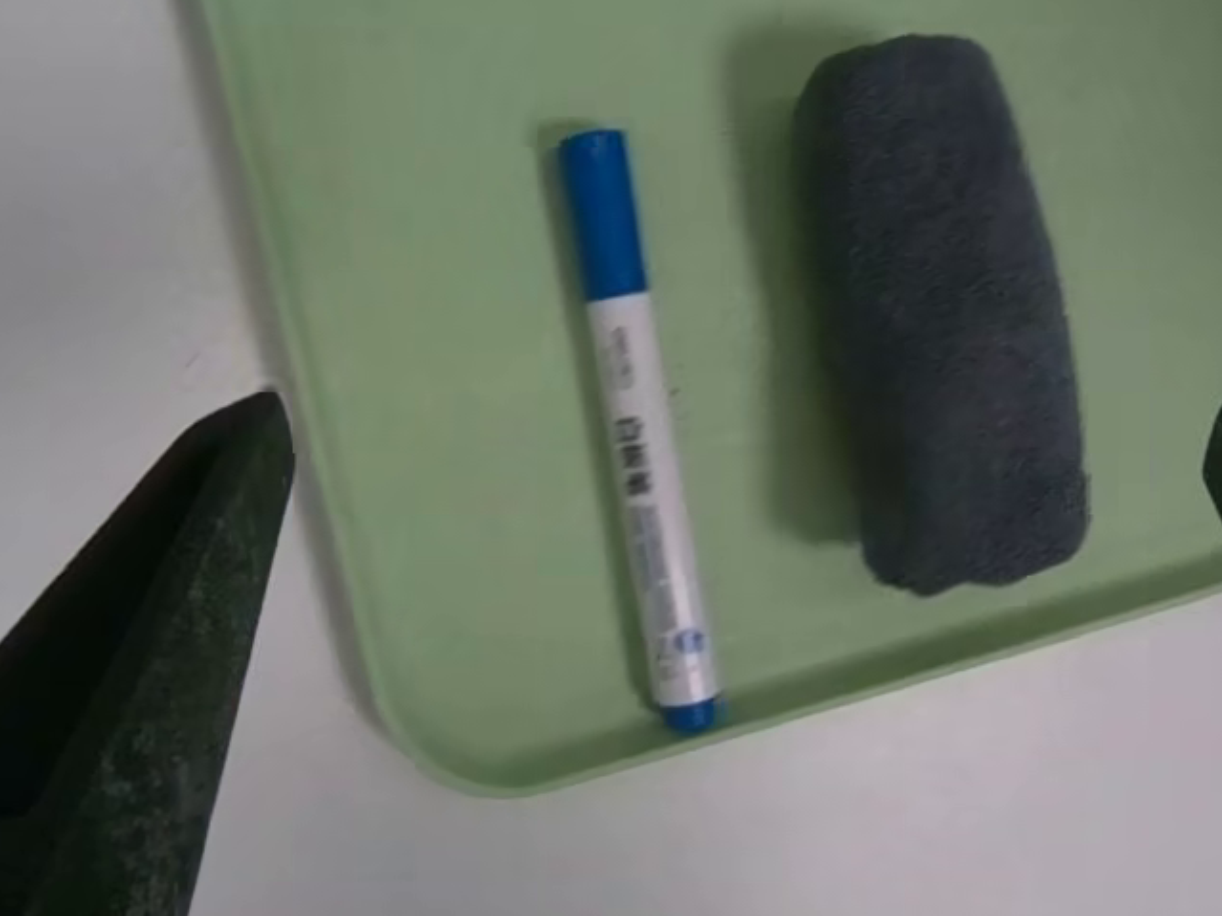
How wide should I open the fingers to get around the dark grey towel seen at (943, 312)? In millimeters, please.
About 53 millimeters.
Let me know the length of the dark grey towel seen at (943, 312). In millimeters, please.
About 122 millimeters.
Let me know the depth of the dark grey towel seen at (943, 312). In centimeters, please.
About 27.1 centimeters.
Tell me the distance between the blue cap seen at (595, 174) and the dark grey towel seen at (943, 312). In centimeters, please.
About 8.4 centimeters.
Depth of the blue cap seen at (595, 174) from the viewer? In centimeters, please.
About 28.1 centimeters.
